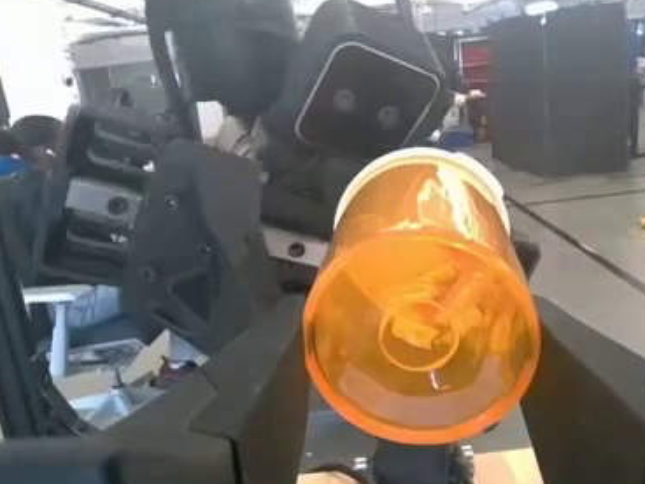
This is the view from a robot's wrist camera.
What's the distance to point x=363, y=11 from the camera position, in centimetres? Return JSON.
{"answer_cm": 21.0}
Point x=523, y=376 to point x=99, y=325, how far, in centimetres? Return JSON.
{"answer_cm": 211.5}
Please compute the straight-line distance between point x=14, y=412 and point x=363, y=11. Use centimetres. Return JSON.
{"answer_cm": 48.1}
